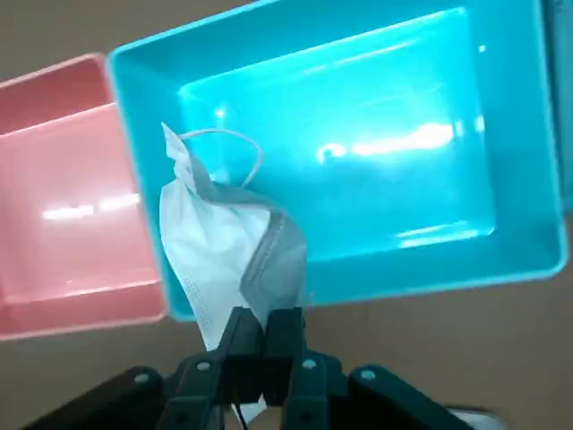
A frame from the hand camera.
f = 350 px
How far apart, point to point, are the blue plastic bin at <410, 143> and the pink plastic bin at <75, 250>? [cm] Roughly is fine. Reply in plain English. As the crow flies, the blue plastic bin at <410, 143> to the pink plastic bin at <75, 250> is 43 cm.
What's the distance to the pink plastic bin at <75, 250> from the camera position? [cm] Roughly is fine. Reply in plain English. The depth of the pink plastic bin at <75, 250> is 44 cm.
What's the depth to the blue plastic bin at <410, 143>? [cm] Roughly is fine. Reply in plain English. From where the picture was taken, the blue plastic bin at <410, 143> is about 35 cm away.
